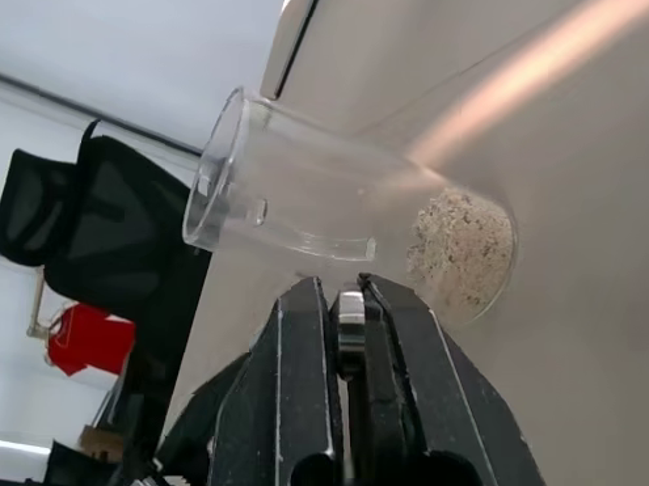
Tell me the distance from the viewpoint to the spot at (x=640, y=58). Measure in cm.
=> About 19.4 cm
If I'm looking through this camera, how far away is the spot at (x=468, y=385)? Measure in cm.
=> About 6.7 cm
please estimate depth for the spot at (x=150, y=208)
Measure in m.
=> About 1.181 m
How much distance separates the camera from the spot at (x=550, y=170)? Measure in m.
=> About 0.215 m
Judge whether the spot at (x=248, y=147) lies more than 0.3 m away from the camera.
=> No
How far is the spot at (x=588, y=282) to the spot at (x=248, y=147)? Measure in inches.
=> About 4.9 in
